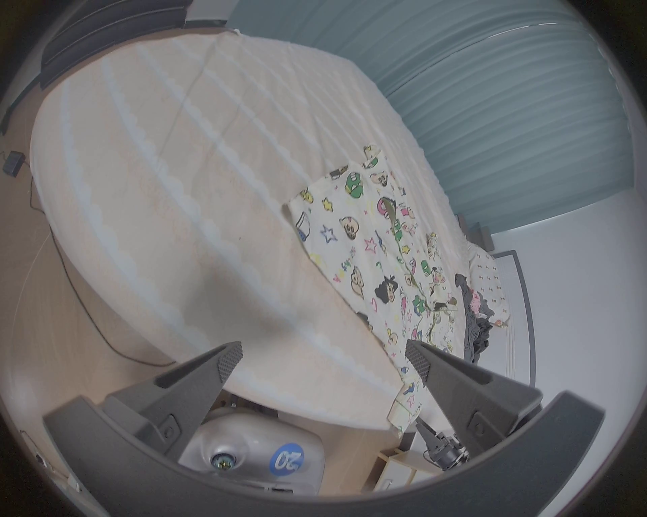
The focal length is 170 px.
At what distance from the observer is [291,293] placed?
18.5 cm

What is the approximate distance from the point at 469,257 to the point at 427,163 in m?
0.802

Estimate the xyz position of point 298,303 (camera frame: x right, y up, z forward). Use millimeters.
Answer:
(-26, -50, 188)

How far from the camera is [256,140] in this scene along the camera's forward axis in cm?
19.9

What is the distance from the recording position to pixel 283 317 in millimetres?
174

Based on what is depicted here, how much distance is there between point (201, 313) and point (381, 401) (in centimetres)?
30.5

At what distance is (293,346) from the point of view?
0.173m

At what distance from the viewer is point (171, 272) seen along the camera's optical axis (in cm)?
11.8

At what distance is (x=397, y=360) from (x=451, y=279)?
56.8cm

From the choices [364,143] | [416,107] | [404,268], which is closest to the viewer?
[404,268]

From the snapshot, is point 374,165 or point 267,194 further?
point 374,165

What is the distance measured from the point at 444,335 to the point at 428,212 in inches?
17.80

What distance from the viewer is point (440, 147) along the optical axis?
1.108 metres

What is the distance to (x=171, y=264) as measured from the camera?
0.118 meters

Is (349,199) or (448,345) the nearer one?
(349,199)

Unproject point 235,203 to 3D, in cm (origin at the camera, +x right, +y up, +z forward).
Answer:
(-9.1, 5.7, 16.6)

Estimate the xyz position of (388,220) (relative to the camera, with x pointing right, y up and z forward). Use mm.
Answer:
(130, 74, 329)

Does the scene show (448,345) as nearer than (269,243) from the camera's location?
No

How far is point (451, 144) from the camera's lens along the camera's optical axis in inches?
40.97

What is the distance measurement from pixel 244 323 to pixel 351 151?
382mm

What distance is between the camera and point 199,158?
14.7 centimetres

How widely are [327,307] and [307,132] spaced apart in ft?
0.953

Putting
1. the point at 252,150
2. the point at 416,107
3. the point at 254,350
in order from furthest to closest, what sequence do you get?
the point at 416,107, the point at 252,150, the point at 254,350
